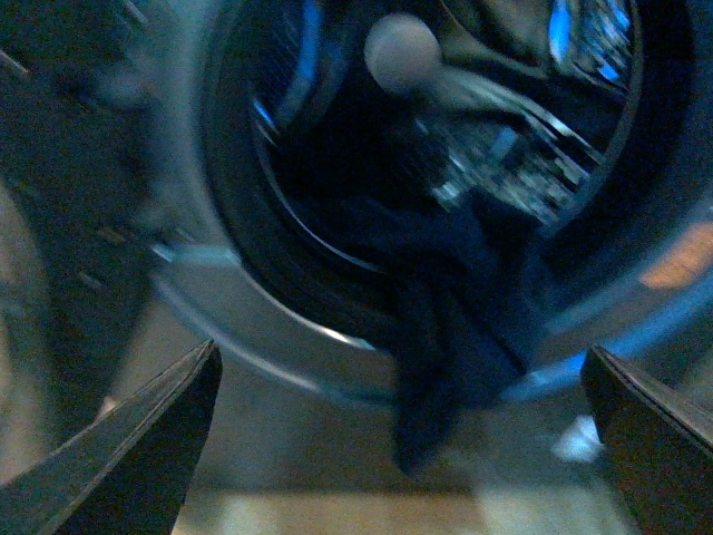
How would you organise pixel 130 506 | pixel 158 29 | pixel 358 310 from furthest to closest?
pixel 358 310, pixel 158 29, pixel 130 506

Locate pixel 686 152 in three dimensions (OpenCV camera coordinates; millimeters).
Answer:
(267, -98, 355)

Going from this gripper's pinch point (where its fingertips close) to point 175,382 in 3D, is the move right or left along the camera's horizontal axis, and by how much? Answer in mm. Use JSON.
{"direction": "left", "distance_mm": 43}

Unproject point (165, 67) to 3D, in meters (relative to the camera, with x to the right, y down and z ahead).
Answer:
(-0.110, -0.119, 0.254)

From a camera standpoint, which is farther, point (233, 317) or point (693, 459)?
point (233, 317)

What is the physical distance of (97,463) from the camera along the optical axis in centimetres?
6.3

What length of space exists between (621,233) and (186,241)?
380 millimetres

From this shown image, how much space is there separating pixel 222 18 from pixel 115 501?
0.873 ft

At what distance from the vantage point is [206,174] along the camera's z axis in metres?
0.304

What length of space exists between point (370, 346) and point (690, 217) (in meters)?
0.285

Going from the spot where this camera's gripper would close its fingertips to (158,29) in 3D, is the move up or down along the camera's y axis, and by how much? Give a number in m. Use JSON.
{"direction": "up", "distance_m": 0.155}

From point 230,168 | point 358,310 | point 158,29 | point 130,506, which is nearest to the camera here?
point 130,506

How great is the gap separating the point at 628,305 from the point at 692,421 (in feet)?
1.260

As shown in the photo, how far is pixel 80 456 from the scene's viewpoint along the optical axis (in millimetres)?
64

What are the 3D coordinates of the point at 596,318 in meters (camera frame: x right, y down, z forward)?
(0.220, 0.040, 0.404)

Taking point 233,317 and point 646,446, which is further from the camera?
point 233,317

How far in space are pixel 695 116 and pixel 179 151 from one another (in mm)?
385

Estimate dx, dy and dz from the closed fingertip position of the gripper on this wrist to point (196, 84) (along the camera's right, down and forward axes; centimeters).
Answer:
(-10.6, -13.3, 16.4)

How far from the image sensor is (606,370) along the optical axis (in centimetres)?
8.9

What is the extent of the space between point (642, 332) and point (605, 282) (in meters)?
0.070

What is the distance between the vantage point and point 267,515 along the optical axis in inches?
19.22

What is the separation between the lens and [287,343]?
0.394 metres

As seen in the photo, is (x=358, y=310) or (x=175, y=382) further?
(x=358, y=310)

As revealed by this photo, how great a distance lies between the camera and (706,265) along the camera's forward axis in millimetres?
377

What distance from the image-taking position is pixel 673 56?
0.348 m

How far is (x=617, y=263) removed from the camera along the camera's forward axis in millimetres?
401

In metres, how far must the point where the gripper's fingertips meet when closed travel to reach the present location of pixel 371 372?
0.317
